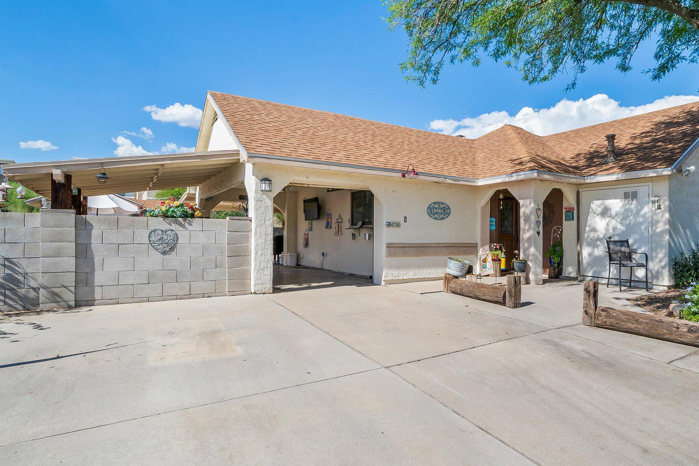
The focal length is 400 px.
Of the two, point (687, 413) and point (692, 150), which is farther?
point (692, 150)

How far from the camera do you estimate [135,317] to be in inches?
278

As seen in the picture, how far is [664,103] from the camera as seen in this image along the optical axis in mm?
15372

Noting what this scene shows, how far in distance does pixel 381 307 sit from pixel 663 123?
1072cm

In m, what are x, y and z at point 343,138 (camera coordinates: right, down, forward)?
(-0.11, -2.74, 11.56)

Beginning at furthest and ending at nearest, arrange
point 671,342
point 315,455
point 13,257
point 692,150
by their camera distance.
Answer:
1. point 692,150
2. point 13,257
3. point 671,342
4. point 315,455

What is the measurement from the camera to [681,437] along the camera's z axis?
9.11 ft

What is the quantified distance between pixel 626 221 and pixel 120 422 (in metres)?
11.6

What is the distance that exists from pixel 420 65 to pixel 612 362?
6.92 metres

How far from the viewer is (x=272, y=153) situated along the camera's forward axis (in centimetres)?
906

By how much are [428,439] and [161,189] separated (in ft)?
42.5

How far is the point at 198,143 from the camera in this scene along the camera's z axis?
600 inches

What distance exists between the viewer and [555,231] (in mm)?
11736

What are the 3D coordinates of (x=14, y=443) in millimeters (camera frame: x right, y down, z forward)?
(-2396, 1530, 3169)

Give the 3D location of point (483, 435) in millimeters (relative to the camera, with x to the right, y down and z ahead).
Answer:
(1050, 1569, 2951)

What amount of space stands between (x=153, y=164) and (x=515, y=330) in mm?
7923

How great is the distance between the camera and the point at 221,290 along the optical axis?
9.03 metres

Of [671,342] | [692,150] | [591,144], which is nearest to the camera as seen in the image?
[671,342]

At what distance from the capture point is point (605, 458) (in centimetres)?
258

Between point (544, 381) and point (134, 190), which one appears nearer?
point (544, 381)

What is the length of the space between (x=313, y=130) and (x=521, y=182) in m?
5.99

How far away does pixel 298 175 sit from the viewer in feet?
32.2

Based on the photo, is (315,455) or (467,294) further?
(467,294)
